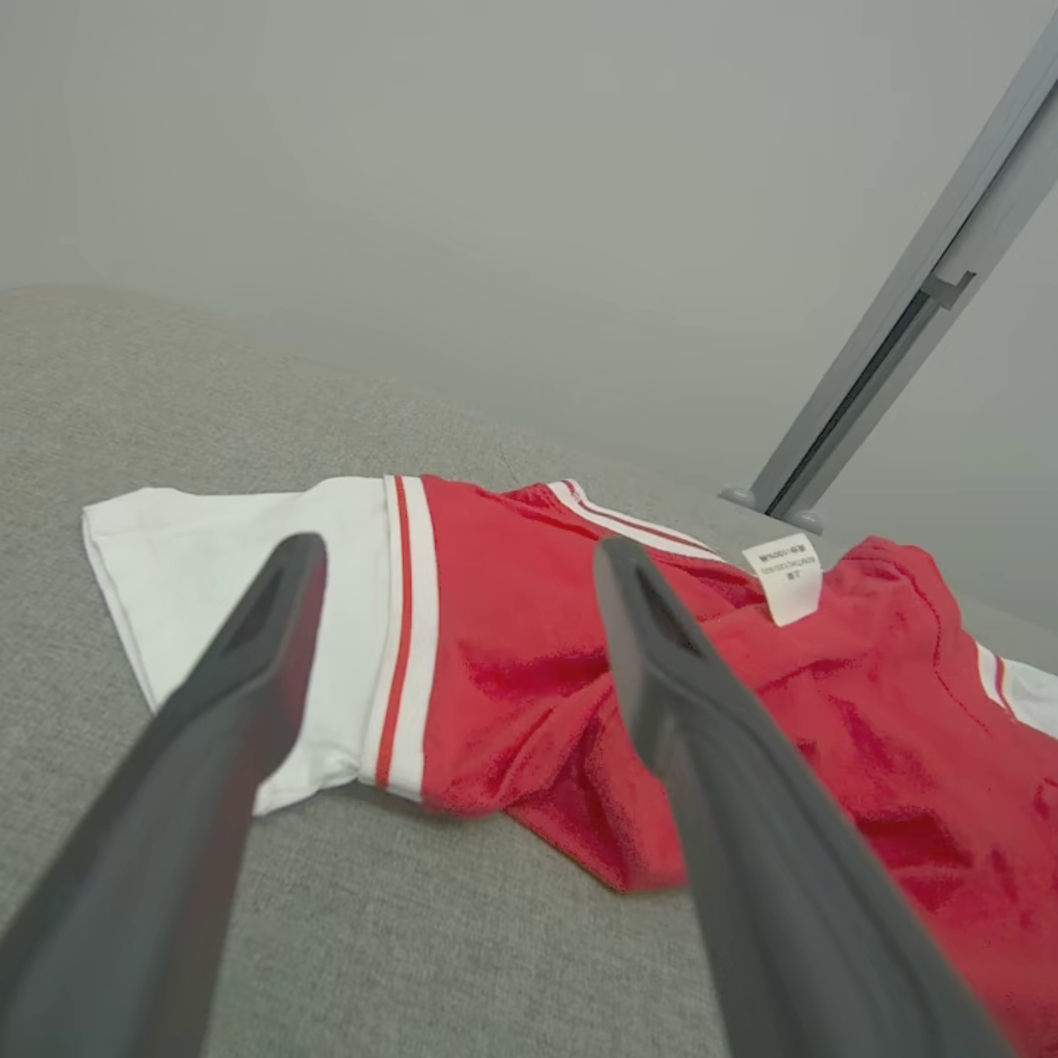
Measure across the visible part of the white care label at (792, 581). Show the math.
Physical span: about 2.8 cm
Edges: (775, 541), (807, 614)
Span in the image = sqrt((807 - 775)^2 + (614 - 541)^2) = 80 px
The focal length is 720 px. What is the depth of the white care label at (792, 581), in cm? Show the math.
Distance from the camera = focal length * physical span / span in the image = 720 * 2.8 / 80 = 25.2 cm
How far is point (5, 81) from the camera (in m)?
0.66
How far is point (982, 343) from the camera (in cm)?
62.4
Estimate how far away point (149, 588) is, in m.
0.24
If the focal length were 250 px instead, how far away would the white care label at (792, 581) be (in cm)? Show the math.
Distance from the camera = focal length * physical span / span in the image = 250 * 2.8 / 80 = 8.8 cm
